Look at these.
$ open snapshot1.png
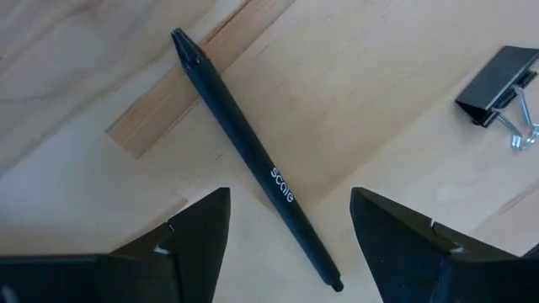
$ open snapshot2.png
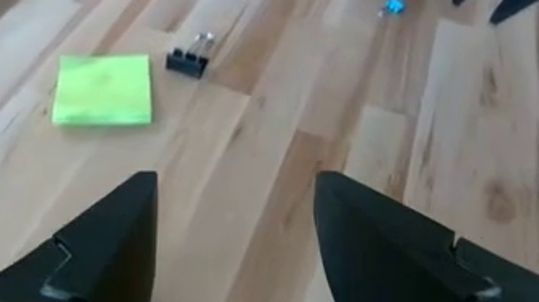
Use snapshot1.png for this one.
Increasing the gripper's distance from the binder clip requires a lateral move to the left.
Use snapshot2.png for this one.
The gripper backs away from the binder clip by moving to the right.
